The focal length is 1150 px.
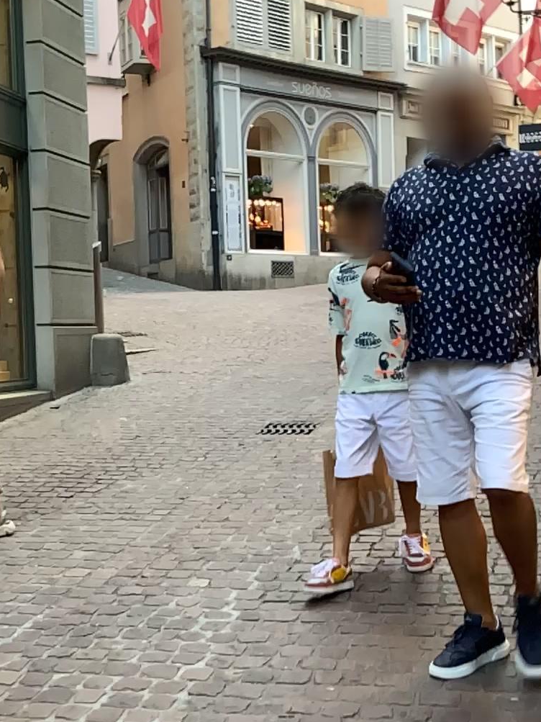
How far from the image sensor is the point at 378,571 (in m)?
4.22

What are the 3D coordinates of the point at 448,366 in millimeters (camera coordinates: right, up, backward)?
(499, -15, -3252)

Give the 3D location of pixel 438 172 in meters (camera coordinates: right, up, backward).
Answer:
(0.49, 0.55, -3.37)

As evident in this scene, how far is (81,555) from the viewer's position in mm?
4763

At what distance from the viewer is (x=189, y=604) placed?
4.06 meters

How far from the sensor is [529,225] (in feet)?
10.6

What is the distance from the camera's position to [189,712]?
3115mm

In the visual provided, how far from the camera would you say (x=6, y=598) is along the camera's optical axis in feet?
13.8

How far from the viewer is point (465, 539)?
3.38 meters

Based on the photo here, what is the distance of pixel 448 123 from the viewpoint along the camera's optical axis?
11.0 feet

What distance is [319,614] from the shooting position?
3.86 m
